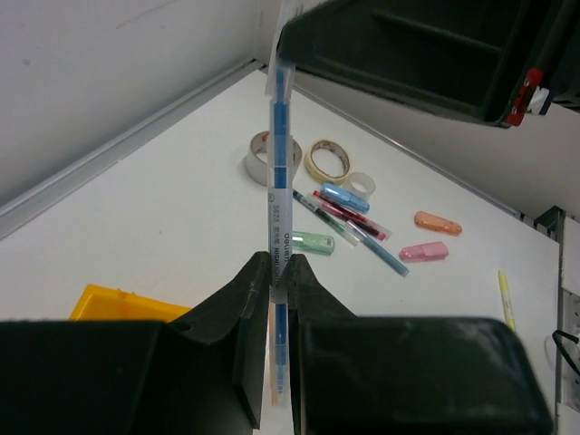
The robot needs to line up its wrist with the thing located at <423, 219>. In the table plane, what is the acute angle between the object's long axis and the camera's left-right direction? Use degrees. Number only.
14

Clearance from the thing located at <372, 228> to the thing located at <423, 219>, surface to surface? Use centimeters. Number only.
6.0

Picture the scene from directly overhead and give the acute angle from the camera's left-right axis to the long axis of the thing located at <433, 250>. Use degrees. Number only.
12

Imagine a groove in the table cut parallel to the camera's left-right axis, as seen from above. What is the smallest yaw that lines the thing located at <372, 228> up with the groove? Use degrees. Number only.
26

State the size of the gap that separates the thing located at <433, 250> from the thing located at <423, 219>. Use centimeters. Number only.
3.0

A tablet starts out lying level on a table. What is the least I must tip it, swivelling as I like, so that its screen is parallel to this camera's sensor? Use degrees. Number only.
39

